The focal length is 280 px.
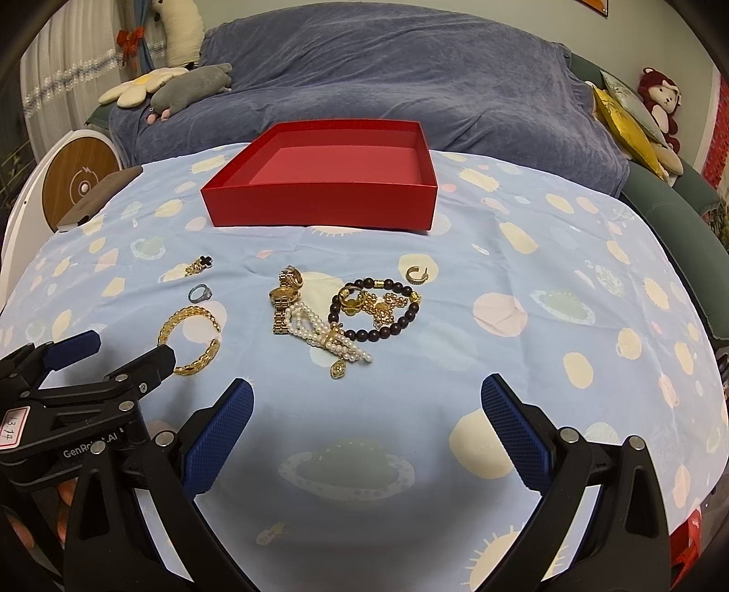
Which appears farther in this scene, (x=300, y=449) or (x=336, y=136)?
(x=336, y=136)

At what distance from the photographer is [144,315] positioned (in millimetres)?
196

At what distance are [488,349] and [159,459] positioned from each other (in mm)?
199

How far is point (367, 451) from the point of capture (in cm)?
14.3

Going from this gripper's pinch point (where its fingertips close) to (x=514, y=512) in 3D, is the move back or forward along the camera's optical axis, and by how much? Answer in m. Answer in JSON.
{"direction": "back", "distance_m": 0.018}

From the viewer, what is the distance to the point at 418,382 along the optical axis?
172 millimetres

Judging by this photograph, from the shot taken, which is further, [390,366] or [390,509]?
[390,366]

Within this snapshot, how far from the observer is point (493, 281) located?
0.760 ft

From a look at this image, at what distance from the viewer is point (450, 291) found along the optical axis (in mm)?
223

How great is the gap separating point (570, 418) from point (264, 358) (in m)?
0.22

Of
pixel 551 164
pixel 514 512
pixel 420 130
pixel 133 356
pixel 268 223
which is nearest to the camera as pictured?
pixel 514 512

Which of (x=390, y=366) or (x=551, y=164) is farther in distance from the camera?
(x=551, y=164)

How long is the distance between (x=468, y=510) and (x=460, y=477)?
0.02m

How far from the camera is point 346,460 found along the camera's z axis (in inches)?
5.47

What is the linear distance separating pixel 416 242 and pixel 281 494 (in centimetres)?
23.4

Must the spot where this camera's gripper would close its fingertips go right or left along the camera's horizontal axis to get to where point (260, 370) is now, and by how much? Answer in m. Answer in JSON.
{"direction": "left", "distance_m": 0.071}

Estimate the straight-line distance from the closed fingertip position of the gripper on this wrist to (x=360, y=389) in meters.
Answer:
0.05

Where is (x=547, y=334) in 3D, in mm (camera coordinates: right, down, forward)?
(150, 32, 195)

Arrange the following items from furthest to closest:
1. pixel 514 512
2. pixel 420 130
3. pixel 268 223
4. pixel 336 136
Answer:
pixel 336 136
pixel 420 130
pixel 268 223
pixel 514 512

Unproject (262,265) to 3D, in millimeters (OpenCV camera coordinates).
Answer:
(-91, -27, 237)

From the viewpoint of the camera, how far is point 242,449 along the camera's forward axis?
13.8 cm

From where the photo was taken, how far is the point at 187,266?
0.24 m

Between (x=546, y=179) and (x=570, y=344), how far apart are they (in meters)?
0.36

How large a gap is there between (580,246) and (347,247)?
291 millimetres

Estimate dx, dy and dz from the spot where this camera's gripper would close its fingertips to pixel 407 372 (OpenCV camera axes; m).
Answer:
(0.026, 0.014, 0.048)

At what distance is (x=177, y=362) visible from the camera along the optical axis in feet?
0.56

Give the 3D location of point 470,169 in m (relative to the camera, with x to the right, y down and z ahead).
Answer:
(0.166, -0.198, 0.388)
